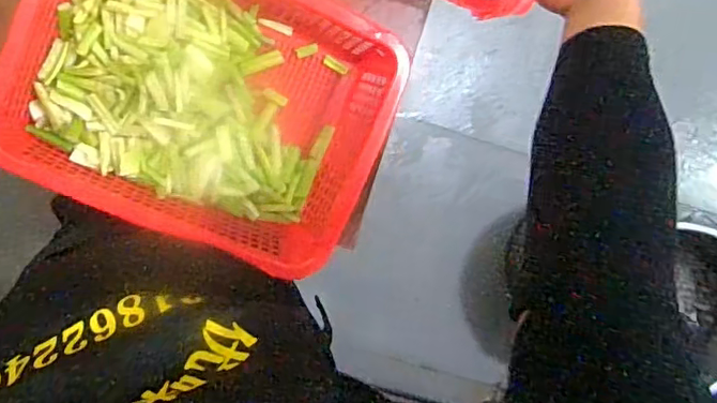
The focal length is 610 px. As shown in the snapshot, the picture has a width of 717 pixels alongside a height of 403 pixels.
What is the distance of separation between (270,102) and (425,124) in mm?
980

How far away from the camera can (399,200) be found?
1.602 metres

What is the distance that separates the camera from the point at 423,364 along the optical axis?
1571 millimetres

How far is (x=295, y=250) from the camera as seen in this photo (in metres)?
0.623

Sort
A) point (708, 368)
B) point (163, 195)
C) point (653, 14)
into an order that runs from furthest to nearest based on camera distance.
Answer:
1. point (653, 14)
2. point (708, 368)
3. point (163, 195)

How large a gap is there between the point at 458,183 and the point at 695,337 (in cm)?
60.7

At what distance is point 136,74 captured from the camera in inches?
22.08

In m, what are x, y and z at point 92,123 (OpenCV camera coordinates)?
(-0.266, -0.077, 0.572)

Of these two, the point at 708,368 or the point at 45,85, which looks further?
the point at 708,368

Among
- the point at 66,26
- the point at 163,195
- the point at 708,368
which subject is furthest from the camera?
the point at 708,368

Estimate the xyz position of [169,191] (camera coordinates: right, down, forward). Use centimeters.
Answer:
(-19.7, -1.0, 60.8)

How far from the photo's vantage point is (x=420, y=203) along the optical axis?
1.600 metres

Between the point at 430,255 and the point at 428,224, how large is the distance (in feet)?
0.258

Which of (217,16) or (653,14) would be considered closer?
(217,16)

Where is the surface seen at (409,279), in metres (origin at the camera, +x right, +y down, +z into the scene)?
(0.119, 0.193, 1.600)

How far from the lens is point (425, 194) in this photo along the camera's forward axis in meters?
1.600

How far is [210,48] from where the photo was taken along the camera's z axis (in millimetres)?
597

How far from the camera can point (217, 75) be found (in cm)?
60.5

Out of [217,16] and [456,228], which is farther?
[456,228]

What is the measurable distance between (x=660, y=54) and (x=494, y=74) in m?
0.561

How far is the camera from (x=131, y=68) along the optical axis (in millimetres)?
562

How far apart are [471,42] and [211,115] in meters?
1.063

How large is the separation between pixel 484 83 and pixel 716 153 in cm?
69.9
